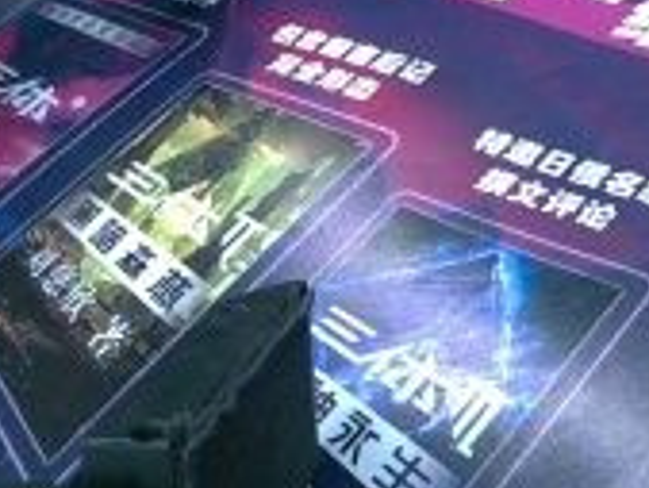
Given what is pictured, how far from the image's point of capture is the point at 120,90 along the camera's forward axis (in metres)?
0.16

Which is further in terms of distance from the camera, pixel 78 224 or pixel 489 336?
pixel 78 224

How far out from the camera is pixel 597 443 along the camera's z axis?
3.73 inches

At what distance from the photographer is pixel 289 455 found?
84 millimetres

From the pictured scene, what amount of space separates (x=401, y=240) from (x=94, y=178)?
55 millimetres

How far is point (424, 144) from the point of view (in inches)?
5.09

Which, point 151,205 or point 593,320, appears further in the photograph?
point 151,205

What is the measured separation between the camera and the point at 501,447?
9.9cm

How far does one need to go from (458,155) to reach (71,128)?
0.227ft

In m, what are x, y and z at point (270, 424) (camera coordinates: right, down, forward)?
(-0.005, 0.017, 0.080)

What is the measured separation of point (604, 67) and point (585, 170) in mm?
20

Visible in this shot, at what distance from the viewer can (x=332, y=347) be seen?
0.12 meters

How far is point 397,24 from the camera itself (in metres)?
0.15

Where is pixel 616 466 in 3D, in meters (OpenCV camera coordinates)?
(0.034, 0.026, 0.092)

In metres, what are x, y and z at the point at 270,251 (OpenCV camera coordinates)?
(-0.007, 0.001, 0.127)

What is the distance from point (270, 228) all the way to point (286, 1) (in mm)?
50

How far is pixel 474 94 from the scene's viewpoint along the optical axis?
0.432ft

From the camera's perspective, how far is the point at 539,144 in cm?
12.2

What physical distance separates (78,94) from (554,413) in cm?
10.4

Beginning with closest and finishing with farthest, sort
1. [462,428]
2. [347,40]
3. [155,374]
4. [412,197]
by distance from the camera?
1. [155,374]
2. [462,428]
3. [412,197]
4. [347,40]

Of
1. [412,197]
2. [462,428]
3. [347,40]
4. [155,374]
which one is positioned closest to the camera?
[155,374]

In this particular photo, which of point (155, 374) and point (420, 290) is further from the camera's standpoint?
point (420, 290)

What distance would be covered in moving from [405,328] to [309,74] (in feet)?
0.17
